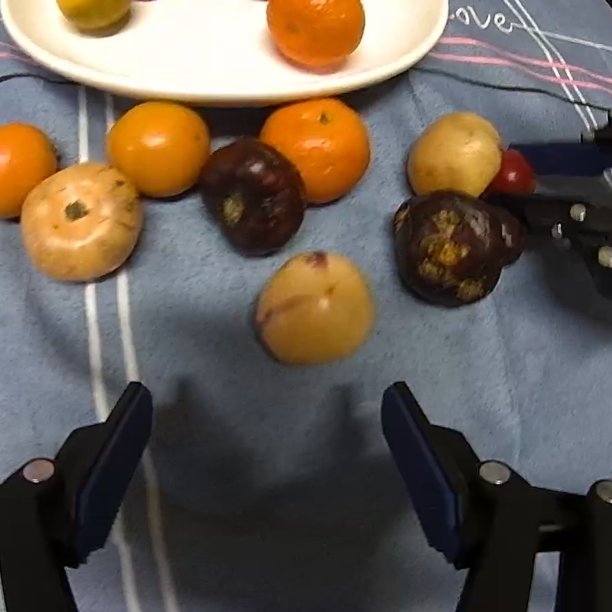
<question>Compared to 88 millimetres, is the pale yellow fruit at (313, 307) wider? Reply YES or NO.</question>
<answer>NO.</answer>
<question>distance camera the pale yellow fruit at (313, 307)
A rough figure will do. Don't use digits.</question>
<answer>One hundred thirty-four millimetres.</answer>
